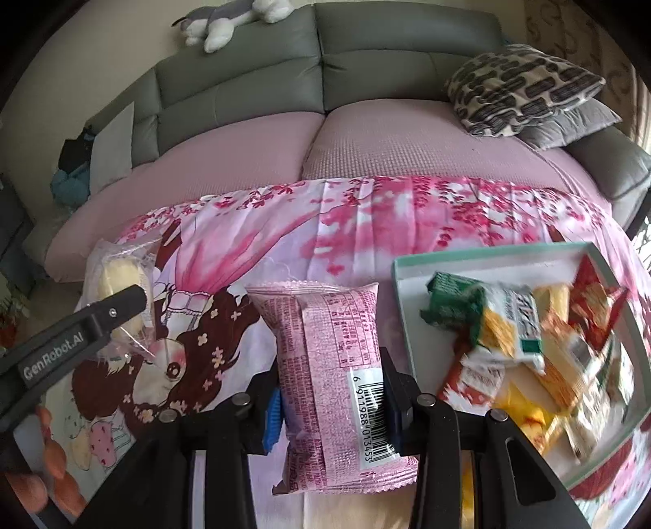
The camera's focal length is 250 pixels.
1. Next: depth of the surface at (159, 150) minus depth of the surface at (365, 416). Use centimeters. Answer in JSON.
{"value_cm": 75.7}
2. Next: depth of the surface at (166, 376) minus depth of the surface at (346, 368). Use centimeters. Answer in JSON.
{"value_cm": 11.7}
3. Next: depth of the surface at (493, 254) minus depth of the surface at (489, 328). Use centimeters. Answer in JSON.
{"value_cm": 7.5}
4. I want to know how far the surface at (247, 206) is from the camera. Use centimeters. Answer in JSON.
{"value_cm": 34.7}
